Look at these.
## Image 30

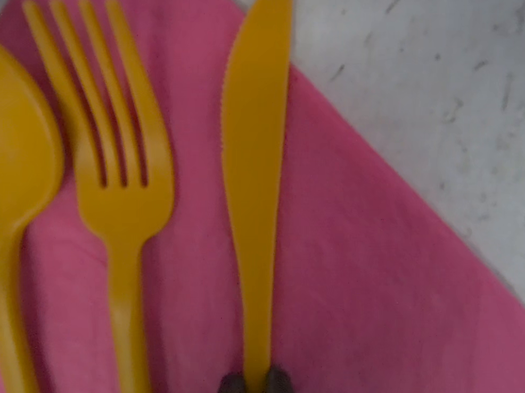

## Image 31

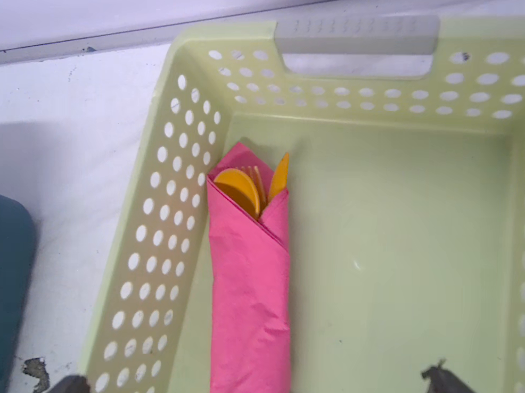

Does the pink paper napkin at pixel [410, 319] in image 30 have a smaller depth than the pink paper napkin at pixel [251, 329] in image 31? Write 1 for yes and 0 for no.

1

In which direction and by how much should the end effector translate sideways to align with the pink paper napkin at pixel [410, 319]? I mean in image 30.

1.6 inches right

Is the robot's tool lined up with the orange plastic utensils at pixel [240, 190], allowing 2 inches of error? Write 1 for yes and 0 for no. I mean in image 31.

1

